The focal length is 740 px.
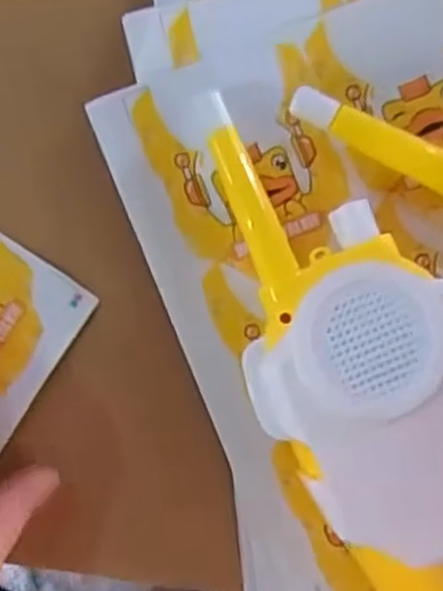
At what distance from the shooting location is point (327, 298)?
214 mm

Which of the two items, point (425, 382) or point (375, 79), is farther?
point (375, 79)

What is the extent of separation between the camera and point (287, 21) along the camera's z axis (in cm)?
25.0

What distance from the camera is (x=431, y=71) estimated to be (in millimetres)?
255

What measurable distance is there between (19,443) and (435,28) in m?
0.194

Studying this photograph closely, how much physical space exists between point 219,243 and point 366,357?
0.064 metres

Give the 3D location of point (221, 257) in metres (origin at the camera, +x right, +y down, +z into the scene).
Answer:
(0.000, -0.012, 0.245)

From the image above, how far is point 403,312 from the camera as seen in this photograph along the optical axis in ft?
0.700

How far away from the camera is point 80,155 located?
25.2 cm

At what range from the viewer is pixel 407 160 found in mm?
236

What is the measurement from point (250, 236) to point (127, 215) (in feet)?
0.139

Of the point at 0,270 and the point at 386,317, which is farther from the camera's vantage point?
the point at 0,270

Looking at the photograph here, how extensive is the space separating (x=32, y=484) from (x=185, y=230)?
96mm

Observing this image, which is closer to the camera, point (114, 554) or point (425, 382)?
point (425, 382)

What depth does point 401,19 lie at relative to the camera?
0.255 m

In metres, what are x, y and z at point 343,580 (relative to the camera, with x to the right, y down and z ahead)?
(0.040, 0.093, 0.234)

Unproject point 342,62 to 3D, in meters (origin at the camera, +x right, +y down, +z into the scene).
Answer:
(0.040, -0.076, 0.252)

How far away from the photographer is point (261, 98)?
24.9cm

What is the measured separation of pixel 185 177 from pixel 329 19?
0.230 ft

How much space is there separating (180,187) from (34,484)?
0.107 metres

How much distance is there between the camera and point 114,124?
243 millimetres
